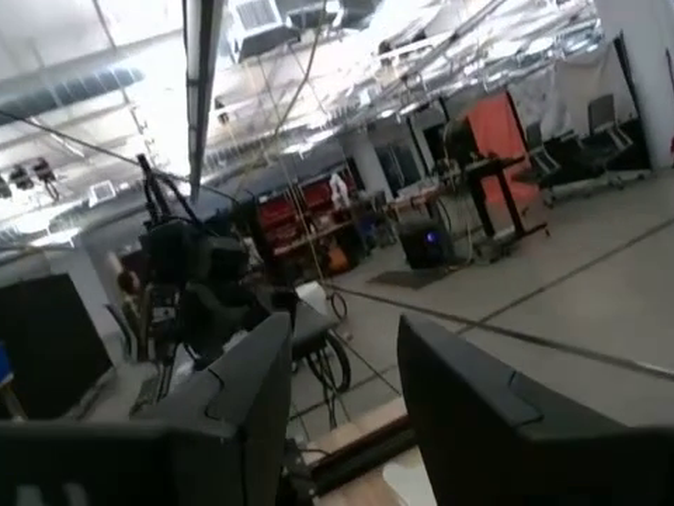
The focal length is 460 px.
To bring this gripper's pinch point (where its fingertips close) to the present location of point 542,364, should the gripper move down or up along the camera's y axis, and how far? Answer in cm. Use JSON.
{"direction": "down", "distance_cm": 60.5}

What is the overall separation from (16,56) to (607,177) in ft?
21.727

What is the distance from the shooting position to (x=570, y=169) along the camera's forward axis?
20.269 ft

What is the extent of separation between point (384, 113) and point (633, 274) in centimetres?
367.2

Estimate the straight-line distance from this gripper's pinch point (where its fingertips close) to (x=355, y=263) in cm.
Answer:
630.0

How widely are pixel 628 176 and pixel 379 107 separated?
331.2 cm

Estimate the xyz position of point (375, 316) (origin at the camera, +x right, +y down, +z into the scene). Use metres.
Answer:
(0.370, 0.632, 4.514)

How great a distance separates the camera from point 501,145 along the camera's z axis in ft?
19.449

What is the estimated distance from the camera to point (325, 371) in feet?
5.374

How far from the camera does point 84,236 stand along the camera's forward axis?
186.02 inches

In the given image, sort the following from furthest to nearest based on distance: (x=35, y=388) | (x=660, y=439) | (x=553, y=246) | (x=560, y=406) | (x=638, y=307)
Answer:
(x=553, y=246), (x=35, y=388), (x=638, y=307), (x=560, y=406), (x=660, y=439)

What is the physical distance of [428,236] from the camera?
17.808 feet

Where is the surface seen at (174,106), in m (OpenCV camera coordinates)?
(-1.674, -1.510, 4.548)

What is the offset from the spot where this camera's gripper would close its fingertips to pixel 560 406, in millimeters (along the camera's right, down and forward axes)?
(29, 2, -45)

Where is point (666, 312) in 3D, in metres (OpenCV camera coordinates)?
(1.882, 0.343, 2.718)

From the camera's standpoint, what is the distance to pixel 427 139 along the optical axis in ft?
19.975

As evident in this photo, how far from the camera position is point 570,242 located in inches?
178.49

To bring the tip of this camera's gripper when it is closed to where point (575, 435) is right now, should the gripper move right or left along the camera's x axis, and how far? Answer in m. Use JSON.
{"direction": "right", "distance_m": 0.027}

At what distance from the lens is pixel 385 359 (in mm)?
3376

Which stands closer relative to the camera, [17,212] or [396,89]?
[17,212]

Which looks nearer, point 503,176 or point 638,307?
point 638,307

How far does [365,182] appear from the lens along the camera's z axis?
6.066 m

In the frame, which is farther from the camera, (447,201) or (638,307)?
(447,201)

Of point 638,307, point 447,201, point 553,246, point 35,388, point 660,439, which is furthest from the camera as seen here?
point 447,201

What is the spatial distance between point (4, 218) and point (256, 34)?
3126 mm

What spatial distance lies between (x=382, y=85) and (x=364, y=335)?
3.477 metres

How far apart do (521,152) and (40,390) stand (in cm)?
607.8
